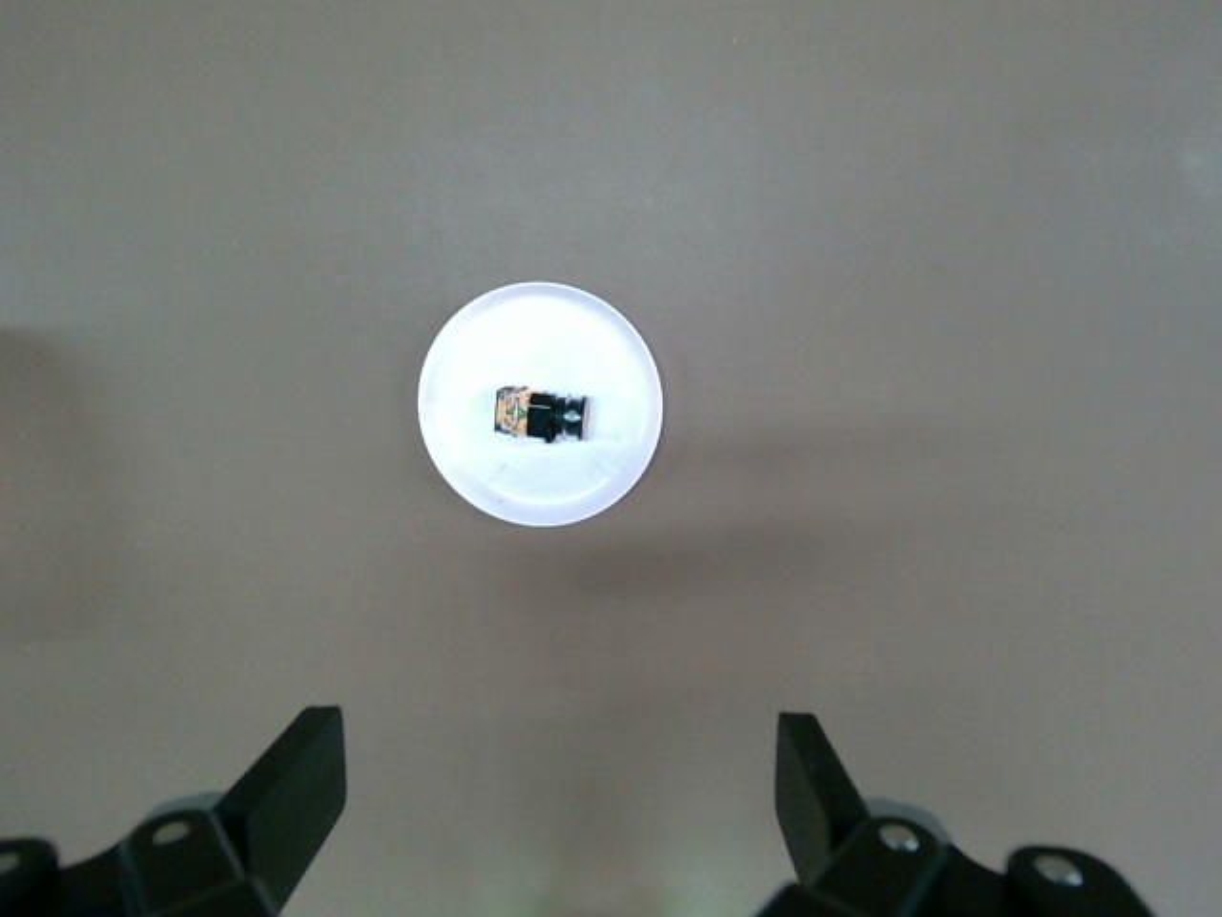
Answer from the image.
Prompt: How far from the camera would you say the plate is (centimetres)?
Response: 56.5 cm

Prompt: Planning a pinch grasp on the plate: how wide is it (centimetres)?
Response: 18.4 cm

